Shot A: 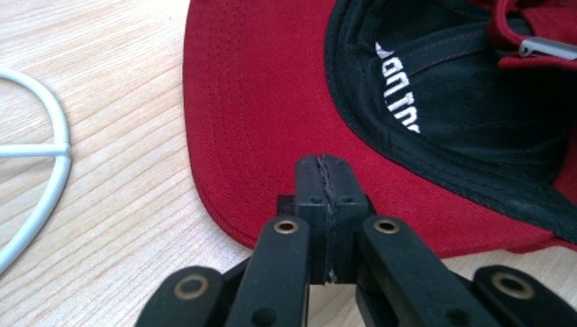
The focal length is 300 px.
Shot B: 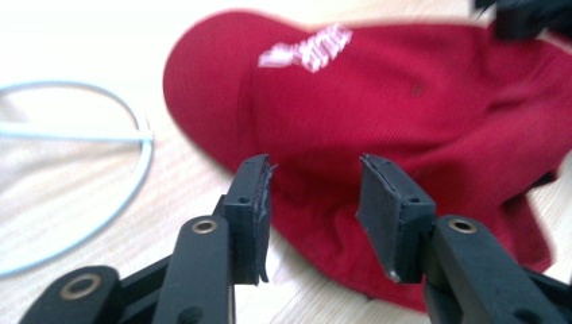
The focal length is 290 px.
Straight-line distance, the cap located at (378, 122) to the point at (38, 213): 18.3 cm.
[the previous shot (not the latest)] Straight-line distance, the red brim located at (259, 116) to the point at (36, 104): 11.8 cm.
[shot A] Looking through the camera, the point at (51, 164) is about 13.5 cm away.
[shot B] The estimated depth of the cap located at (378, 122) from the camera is 14.9 cm.
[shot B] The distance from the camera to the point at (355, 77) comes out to 17.4 cm.
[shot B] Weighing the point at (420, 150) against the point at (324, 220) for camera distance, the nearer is the point at (420, 150).
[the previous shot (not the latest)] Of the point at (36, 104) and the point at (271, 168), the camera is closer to the point at (271, 168).
